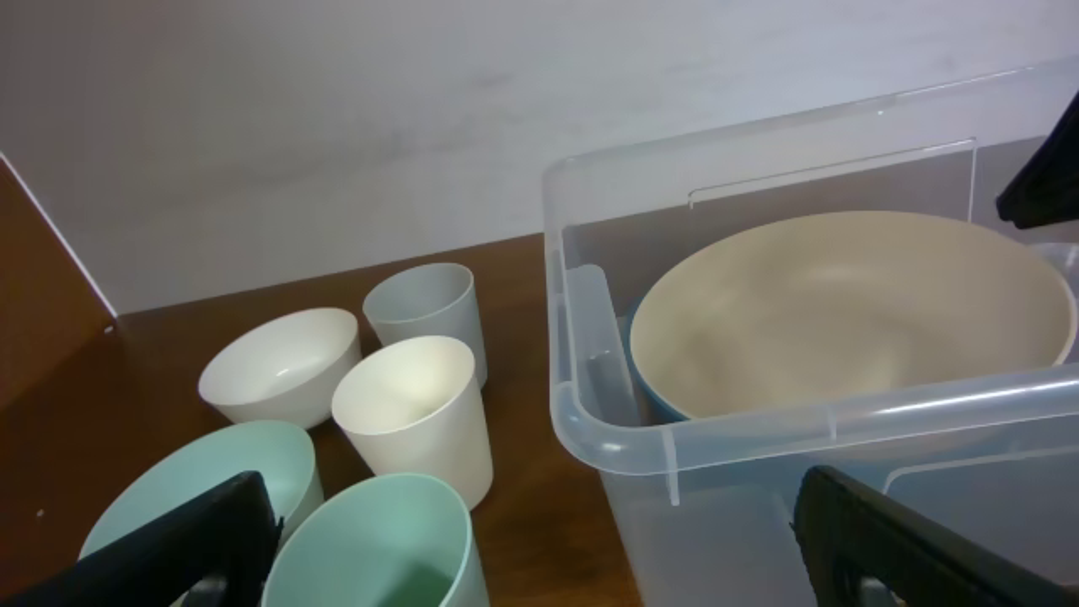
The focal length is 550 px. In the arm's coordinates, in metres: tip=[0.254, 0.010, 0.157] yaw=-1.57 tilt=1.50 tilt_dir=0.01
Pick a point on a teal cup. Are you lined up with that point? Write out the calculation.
Teal cup: at (380, 548)
Going straight down, the gripper lands: below the picture
Gap right in the picture ≈ -0.094 m
Gap up in the picture ≈ 0.085 m
Picture right, in the arm's axes = (cos(yaw), sin(yaw)) = (cos(-1.57), sin(-1.57)) = (0.001, -1.000)
Picture up, in the arm's axes = (-sin(yaw), cos(yaw)) = (1.000, 0.001)
Move = gap right × picture right + gap up × picture up = -0.094 × (0.001, -1.000) + 0.085 × (1.000, 0.001) = (0.085, 0.094) m
New position = tip + move = (0.254, 0.010) + (0.085, 0.094) = (0.339, 0.104) m
Length of the move = √(0.085² + 0.094²) = 0.127 m
Lined up (within 0.02 m)? 0.127 ≥ 0.02, so no
